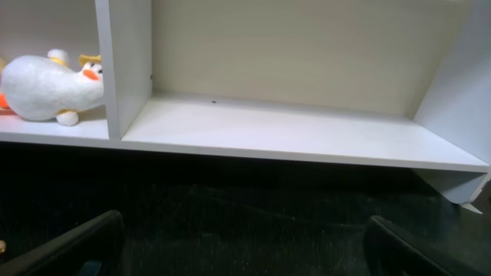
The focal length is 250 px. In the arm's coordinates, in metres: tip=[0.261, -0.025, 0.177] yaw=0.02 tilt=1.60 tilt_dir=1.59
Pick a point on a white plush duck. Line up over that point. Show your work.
White plush duck: pixel (50, 91)
Where the gripper would land: below the picture
Error right in the picture ≈ -0.227 m
Error up in the picture ≈ 0.207 m
Picture right, in the arm's axes = (cos(yaw), sin(yaw)) = (cos(0.02), sin(0.02)) = (1.000, 0.020)
Picture up, in the arm's axes = (-sin(yaw), cos(yaw)) = (-0.020, 1.000)
Move = error right × picture right + error up × picture up = -0.227 × (1.000, 0.020) + 0.207 × (-0.020, 1.000) = (-0.231, 0.202) m
Goal = tip + move = (0.261, -0.025) + (-0.231, 0.202) = (0.030, 0.177) m
Length of the move = √((-0.231)² + 0.202²) = 0.307 m
Lined up to begin with (within 0.02 m)? 0.307 ≥ 0.02, so no
